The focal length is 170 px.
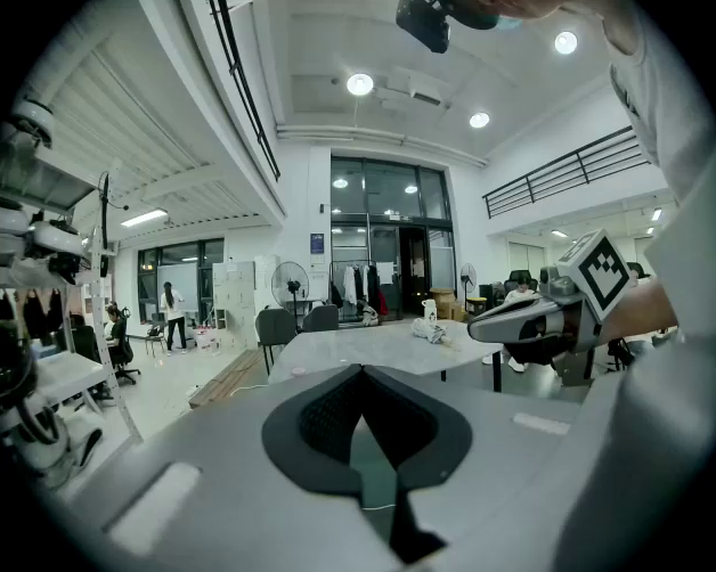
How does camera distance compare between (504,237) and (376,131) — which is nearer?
(376,131)

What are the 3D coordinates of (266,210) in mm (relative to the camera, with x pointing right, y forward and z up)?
(-1563, 2575, 1283)

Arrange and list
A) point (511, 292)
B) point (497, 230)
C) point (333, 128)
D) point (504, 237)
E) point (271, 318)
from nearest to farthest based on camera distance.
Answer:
1. point (271, 318)
2. point (511, 292)
3. point (333, 128)
4. point (497, 230)
5. point (504, 237)

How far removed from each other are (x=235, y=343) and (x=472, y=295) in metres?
5.78

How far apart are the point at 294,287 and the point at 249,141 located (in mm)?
2065

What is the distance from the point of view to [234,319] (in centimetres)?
289.3

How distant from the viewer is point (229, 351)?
2.85 meters

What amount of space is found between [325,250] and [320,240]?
8.82 inches

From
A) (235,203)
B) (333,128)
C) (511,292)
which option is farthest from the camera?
(333,128)

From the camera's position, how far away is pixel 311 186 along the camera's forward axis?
3531 mm

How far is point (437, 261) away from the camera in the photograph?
14.641 feet

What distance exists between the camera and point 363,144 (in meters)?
3.67

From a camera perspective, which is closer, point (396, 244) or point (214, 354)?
point (214, 354)

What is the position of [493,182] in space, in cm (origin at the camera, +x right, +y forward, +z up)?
(410.6, 389.8, 313.6)

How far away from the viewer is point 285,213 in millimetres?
3355

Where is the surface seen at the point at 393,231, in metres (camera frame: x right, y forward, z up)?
(0.921, 4.230, 1.393)

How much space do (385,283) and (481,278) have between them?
2.89 meters

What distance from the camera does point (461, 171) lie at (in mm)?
4223

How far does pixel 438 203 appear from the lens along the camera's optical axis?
452.1 centimetres

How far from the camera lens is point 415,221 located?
4.24m

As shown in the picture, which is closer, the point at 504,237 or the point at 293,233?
the point at 293,233

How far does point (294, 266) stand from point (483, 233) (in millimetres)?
5305

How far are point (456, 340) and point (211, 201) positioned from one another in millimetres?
3849
